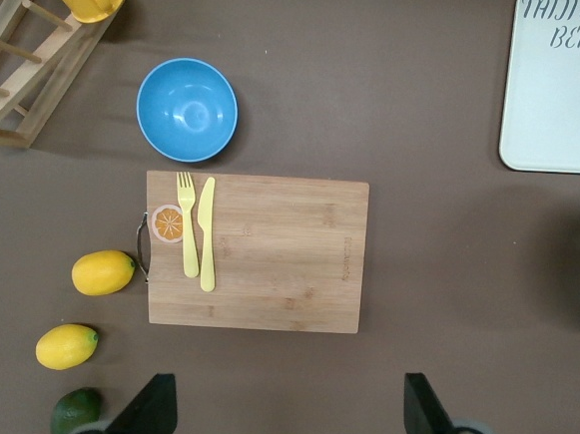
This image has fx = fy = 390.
Question: Along the line the hand is pointing, how far ahead of the fingertips does the wooden cutting board located at 289,235 lie in centimetres? A rough figure will do.
Answer: 43 centimetres

Question: The wooden cutting board located at 289,235, relative to the gripper: left side or right side?
Answer: left

